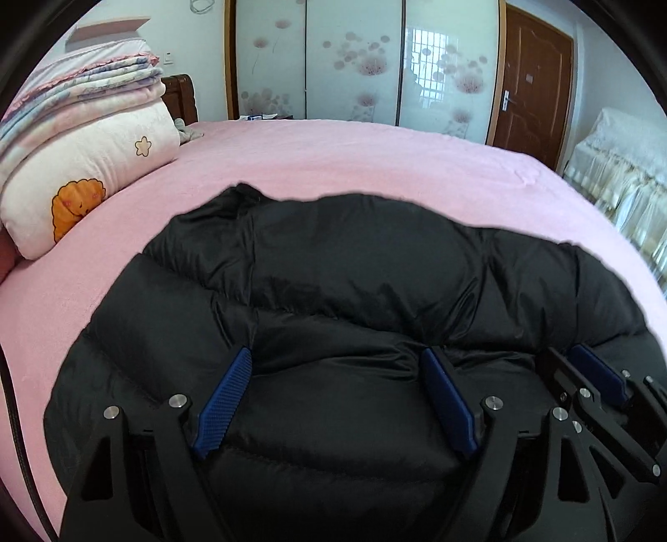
Does the pink bed seen at x=334, y=154 lie beyond 100 cm of the camera?
No.
In three-dimensional space, how far apart are the black puffer jacket seen at x=359, y=272 and the pink bed seen at x=334, y=154?
42.3 cm.
what is distance of the black puffer jacket seen at x=359, y=272 to the camera
13.9 cm.
So how far away from us is the spot at x=421, y=295 in this picture?
13.1 cm.
Does the spot at x=524, y=221 fall at a range of less than 52 cm from the camera?
Yes.
